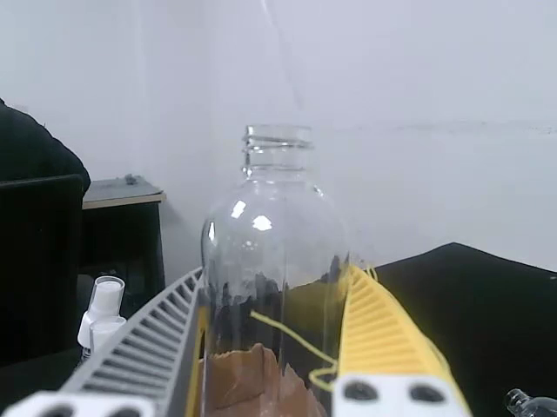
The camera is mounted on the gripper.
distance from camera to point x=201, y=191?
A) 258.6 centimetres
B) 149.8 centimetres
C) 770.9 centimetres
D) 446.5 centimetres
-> B) 149.8 centimetres
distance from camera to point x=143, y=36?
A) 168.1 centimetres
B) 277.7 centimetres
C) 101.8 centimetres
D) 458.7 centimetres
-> A) 168.1 centimetres
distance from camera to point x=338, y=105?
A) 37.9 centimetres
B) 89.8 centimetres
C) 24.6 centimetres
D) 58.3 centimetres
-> B) 89.8 centimetres
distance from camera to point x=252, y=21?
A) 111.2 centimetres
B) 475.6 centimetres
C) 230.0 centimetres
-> A) 111.2 centimetres
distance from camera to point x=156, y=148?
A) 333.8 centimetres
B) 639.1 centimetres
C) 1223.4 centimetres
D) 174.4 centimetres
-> D) 174.4 centimetres
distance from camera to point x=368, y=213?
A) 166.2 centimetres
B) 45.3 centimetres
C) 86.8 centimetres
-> C) 86.8 centimetres
